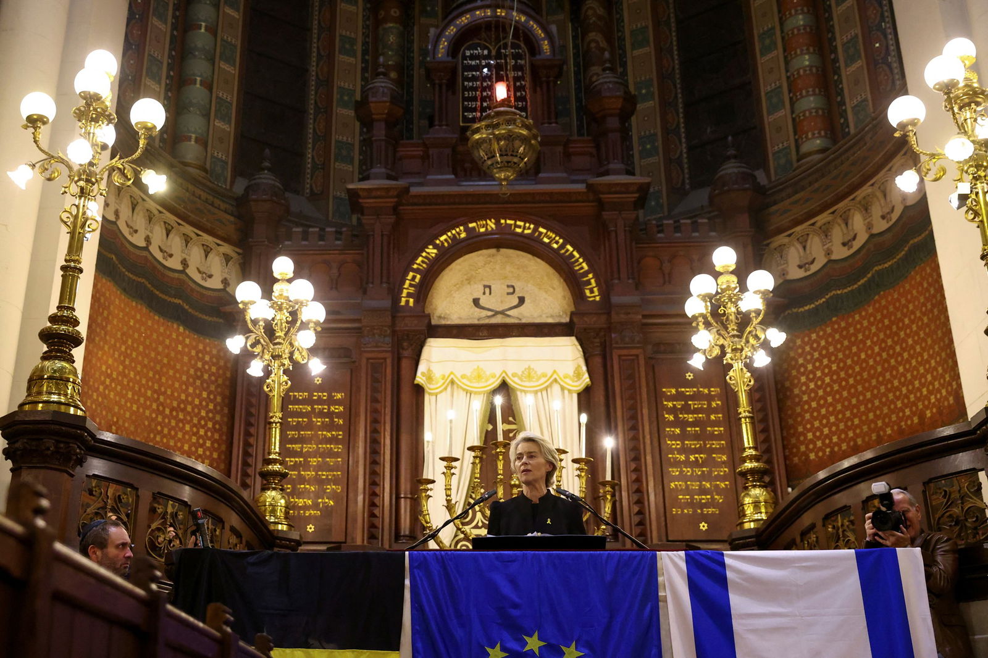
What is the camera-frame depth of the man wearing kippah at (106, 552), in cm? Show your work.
Opposite edges: (117, 521), (117, 575)
Actual size across the view ≈ 29.1 cm
Size in the image = 575 − 521 = 54 px
Focal length ≈ 990 px
Distance from the camera = focal length × actual size / size in the image = 990 × 29.1 / 54 = 533.5 cm
